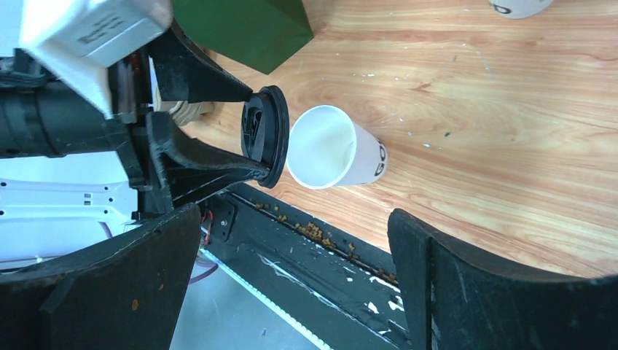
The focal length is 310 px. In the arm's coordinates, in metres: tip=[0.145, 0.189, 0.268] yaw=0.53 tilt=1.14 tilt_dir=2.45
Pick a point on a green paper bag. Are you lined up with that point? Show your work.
Green paper bag: pixel (256, 30)
Going straight down, the gripper lands at: (439, 215)
Error right in the picture ≈ -0.211 m
Error up in the picture ≈ 0.264 m
Picture right, in the arm's axes = (cos(yaw), sin(yaw)) = (cos(0.53), sin(0.53)) = (0.863, 0.506)
Picture up, in the arm's axes = (-sin(yaw), cos(yaw)) = (-0.506, 0.863)
Move = error right * picture right + error up * picture up = -0.211 * (0.863, 0.506) + 0.264 * (-0.506, 0.863) = (-0.316, 0.121) m
New position = tip + move = (0.145, 0.189) + (-0.316, 0.121) = (-0.171, 0.310) m
Distance to move = sqrt((-0.316)^2 + 0.121^2) = 0.338 m
Lined up (within 0.02 m)? 0.338 >= 0.02, so no
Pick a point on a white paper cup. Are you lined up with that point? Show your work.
White paper cup: pixel (333, 142)
Going straight down, the gripper lands at: (439, 215)
Error right in the picture ≈ -0.105 m
Error up in the picture ≈ 0.089 m
Picture right, in the arm's axes = (cos(yaw), sin(yaw)) = (cos(0.53), sin(0.53)) = (0.863, 0.506)
Picture up, in the arm's axes = (-sin(yaw), cos(yaw)) = (-0.506, 0.863)
Move = error right * picture right + error up * picture up = -0.105 * (0.863, 0.506) + 0.089 * (-0.506, 0.863) = (-0.136, 0.024) m
New position = tip + move = (0.145, 0.189) + (-0.136, 0.024) = (0.009, 0.213) m
Distance to move = sqrt((-0.136)^2 + 0.024^2) = 0.138 m
Lined up (within 0.02 m)? 0.138 >= 0.02, so no
